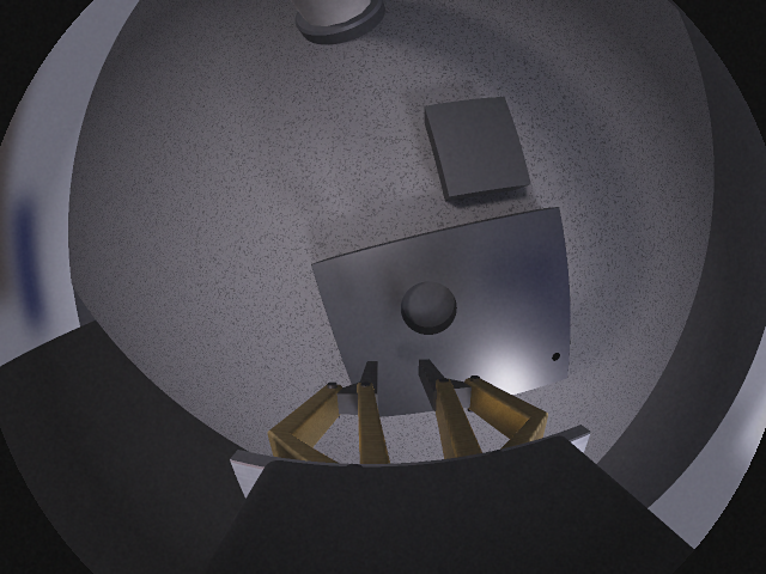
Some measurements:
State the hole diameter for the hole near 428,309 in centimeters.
approx. 4.0 centimetres

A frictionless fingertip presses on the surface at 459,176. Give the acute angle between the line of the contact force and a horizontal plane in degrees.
approx. 90°

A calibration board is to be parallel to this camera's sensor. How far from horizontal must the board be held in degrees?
approx. 17°

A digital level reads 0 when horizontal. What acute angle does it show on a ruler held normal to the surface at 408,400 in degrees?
approx. 90°

